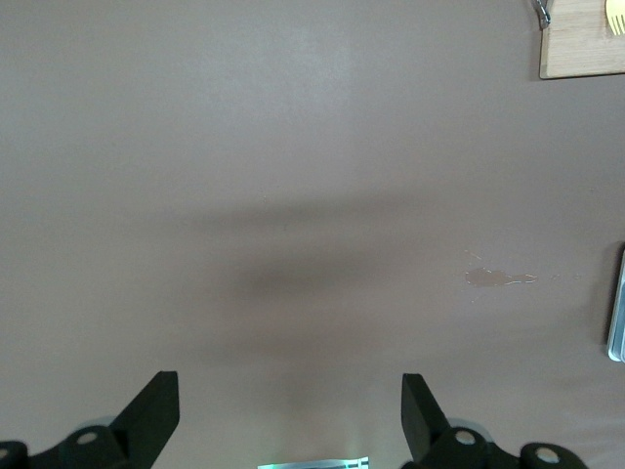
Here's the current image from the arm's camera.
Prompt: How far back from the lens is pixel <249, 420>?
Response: 63.5 centimetres from the camera.

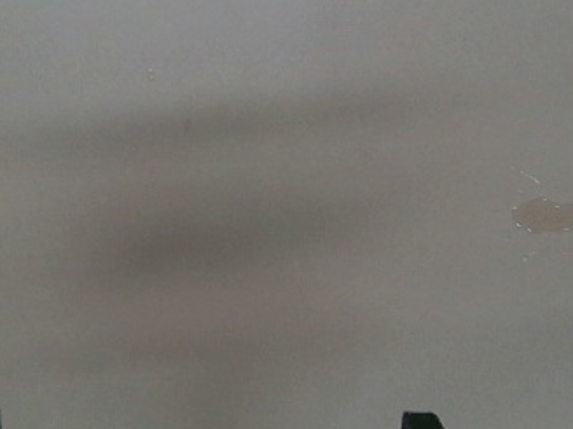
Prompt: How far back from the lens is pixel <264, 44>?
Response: 51.2 centimetres from the camera.

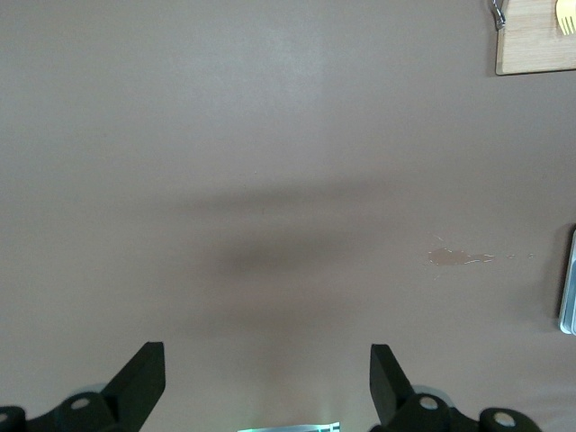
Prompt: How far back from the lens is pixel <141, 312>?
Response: 58.2 centimetres from the camera.

